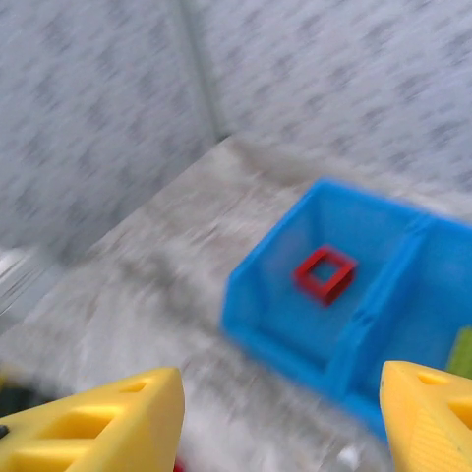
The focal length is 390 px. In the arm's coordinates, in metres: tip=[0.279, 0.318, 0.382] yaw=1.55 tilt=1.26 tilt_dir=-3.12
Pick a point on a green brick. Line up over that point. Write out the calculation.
Green brick: at (469, 351)
Going straight down, the gripper lands: below the picture
Gap right in the picture: about 0.171 m
Gap up in the picture: about 0.176 m
Picture right, in the arm's axes = (cos(yaw), sin(yaw)) = (cos(1.55), sin(1.55)) = (0.021, 1.000)
Picture up, in the arm's axes = (-sin(yaw), cos(yaw)) = (-1.000, 0.021)
Move = gap right * picture right + gap up * picture up = 0.171 * (0.021, 1.000) + 0.176 * (-1.000, 0.021) = (-0.172, 0.175) m
Target = tip + move = (0.279, 0.318) + (-0.172, 0.175) = (0.107, 0.493) m
Length of the move = sqrt((-0.172)^2 + 0.175^2) = 0.245 m
Lined up already (within 0.02 m)? 0.245 >= 0.02, so no
